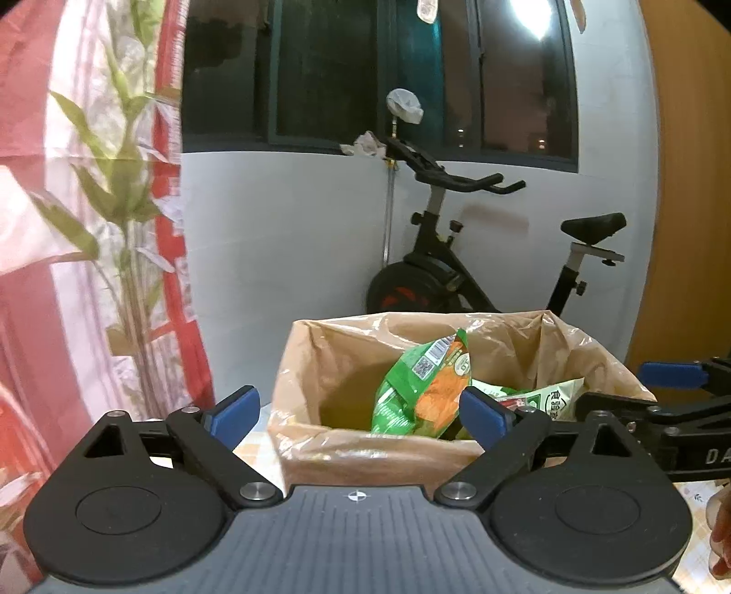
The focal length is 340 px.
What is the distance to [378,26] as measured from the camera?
1385mm

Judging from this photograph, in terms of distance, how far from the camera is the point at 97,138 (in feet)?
1.109

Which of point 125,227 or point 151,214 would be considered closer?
point 125,227

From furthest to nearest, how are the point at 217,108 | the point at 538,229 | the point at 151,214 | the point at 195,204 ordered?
the point at 538,229
the point at 217,108
the point at 195,204
the point at 151,214

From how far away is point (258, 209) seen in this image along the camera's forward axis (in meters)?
1.100

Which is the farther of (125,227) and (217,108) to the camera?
(217,108)

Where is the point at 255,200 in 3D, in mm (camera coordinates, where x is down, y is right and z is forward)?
(-370, -341, 1085)

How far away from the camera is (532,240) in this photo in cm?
124.9

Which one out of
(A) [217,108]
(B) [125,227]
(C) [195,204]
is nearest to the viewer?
(B) [125,227]

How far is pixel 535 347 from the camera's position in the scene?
1.193ft

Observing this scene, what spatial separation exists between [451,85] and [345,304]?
49.29 inches

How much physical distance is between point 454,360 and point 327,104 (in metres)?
1.485

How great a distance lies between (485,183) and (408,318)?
0.740 m

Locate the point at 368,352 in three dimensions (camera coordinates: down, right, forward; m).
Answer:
(0.045, 0.012, 0.361)

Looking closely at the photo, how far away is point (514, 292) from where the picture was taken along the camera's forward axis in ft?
4.450

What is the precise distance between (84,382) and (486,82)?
1.785 m

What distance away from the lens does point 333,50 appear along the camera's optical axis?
1306mm

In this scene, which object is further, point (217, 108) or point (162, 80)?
point (217, 108)

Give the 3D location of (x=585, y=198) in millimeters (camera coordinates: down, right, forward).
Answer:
(-432, 888, 1060)

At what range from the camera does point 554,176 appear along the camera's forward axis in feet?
3.674

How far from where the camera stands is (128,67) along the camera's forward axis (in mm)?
354

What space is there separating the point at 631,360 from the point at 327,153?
1.364 metres

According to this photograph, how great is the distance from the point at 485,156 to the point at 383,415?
57.86 inches
